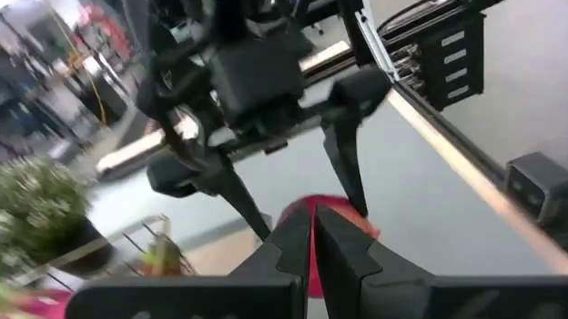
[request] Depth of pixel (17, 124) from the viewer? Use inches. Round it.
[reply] That's 139 in.
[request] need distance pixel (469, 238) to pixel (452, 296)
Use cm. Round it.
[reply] It's about 30 cm.
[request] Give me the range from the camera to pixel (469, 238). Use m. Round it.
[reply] Depth: 0.28 m.
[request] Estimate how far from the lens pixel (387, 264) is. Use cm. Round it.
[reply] Its depth is about 6 cm.
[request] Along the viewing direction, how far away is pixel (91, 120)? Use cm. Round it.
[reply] It's 386 cm away.
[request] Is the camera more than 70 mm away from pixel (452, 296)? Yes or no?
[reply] no
